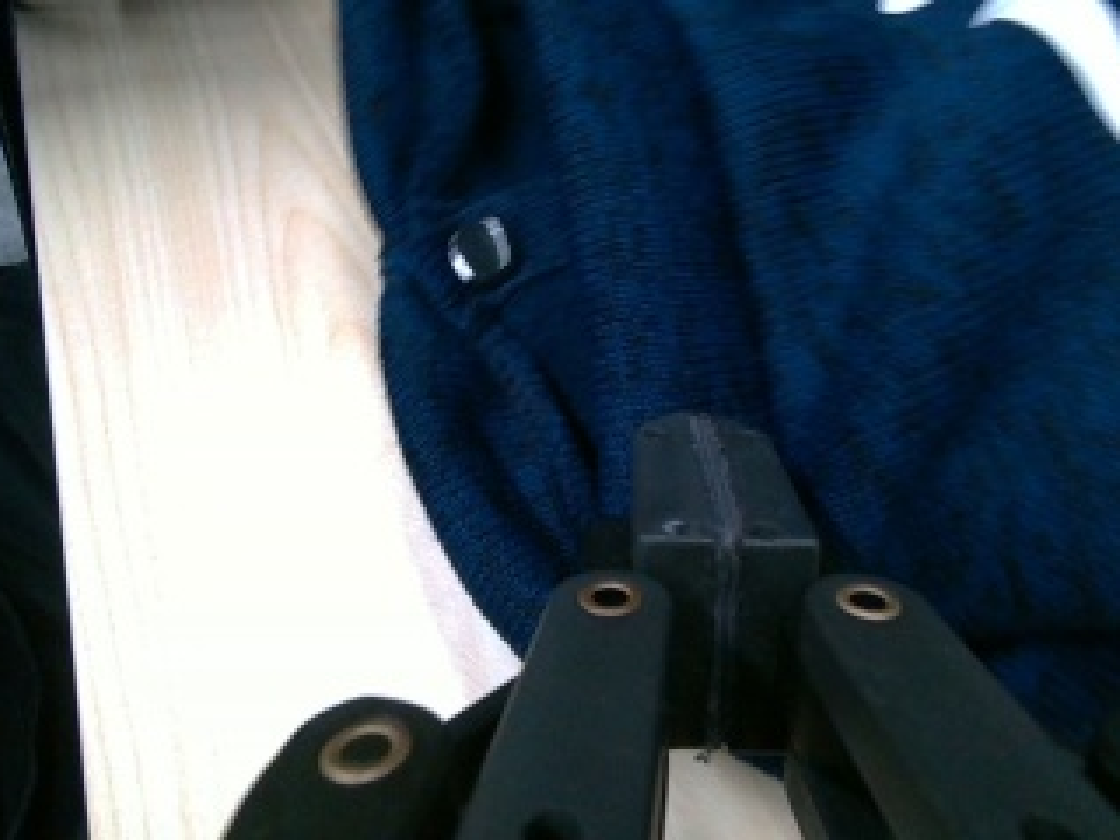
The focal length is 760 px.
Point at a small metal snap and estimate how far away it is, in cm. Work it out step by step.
Location: (477, 250)
Edge pixels: (449, 253), (512, 253)
Size in the image = 512 - 449 = 63 px
True size ~ 1.5 cm
Distance from the camera = focal length * true size / size in the image = 760 * 1.5 / 63 = 18.1 cm
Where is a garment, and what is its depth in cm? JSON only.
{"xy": [960, 264], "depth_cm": 14.0}
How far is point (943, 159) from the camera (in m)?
0.157
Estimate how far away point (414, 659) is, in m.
0.136
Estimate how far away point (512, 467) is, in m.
0.141
